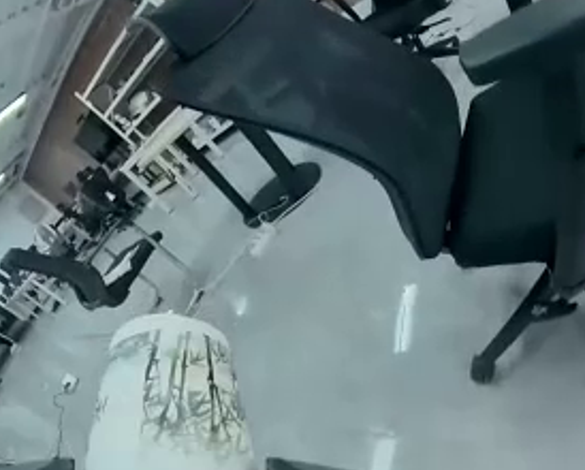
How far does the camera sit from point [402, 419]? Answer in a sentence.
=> It's about 30.3 inches away.
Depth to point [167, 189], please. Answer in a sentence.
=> Its depth is about 182.8 inches.
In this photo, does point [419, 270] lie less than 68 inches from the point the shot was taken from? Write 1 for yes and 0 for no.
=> 1
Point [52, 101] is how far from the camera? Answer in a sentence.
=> That's 177.6 inches.
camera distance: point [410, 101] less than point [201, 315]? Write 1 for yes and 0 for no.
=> 1
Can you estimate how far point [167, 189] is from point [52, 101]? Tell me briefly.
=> Estimated: 108.3 inches.
